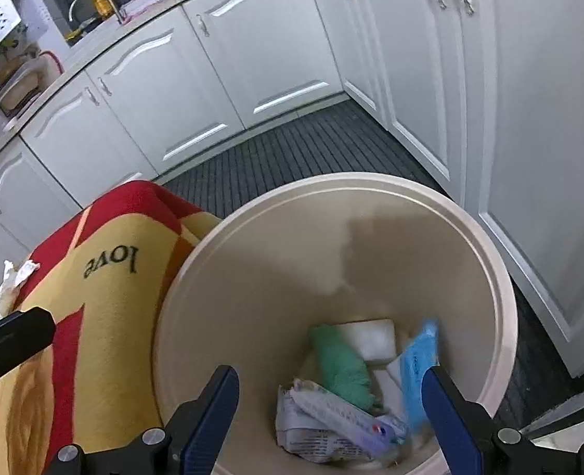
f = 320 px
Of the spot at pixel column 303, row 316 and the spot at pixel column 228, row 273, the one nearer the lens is the spot at pixel column 228, row 273.
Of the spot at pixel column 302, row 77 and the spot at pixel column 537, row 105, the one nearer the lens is the spot at pixel column 537, row 105.
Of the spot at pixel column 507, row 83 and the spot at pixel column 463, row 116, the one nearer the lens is the spot at pixel column 507, row 83.
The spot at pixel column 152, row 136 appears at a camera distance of 1287 mm.
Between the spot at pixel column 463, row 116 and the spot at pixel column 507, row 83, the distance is 168 mm.
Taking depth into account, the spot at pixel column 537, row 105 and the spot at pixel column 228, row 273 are 430 mm apart.
